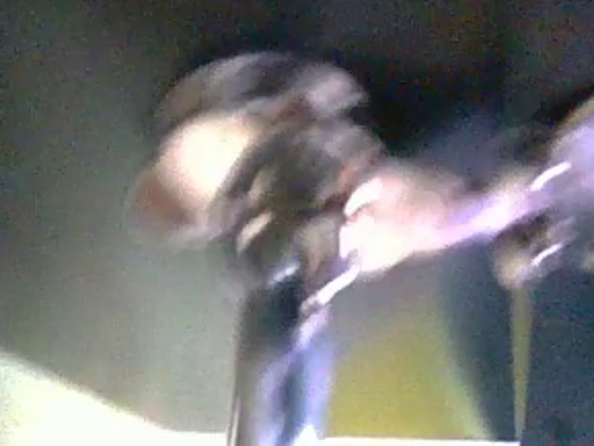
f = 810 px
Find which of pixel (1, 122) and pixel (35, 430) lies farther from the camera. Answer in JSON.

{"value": "pixel (35, 430)"}

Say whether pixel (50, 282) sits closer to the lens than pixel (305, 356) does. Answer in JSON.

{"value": false}

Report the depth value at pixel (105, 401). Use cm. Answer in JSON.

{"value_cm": 13.5}

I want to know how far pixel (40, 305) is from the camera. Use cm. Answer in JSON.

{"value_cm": 9.8}

